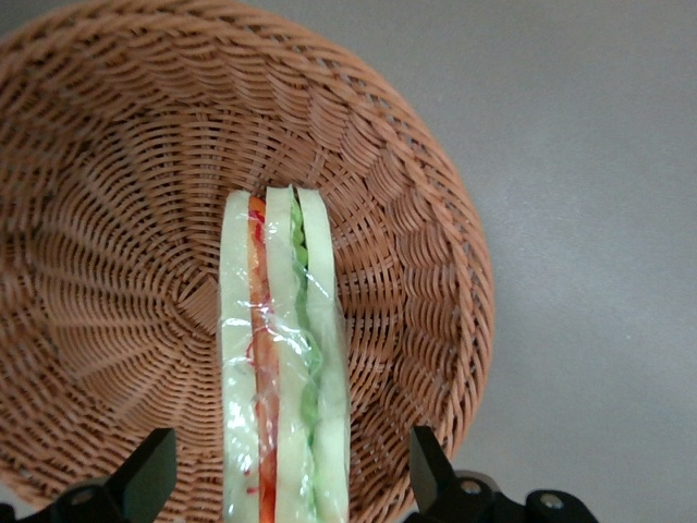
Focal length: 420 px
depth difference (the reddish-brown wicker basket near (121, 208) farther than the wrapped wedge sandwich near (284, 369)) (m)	0.073
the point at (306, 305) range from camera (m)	0.167
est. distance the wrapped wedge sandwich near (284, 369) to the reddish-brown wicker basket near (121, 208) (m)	0.142
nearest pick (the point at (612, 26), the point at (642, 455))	point at (612, 26)
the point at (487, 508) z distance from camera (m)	0.097
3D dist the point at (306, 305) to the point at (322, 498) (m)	0.069
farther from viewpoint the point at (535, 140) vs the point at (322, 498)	point at (535, 140)
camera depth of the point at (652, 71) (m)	0.216
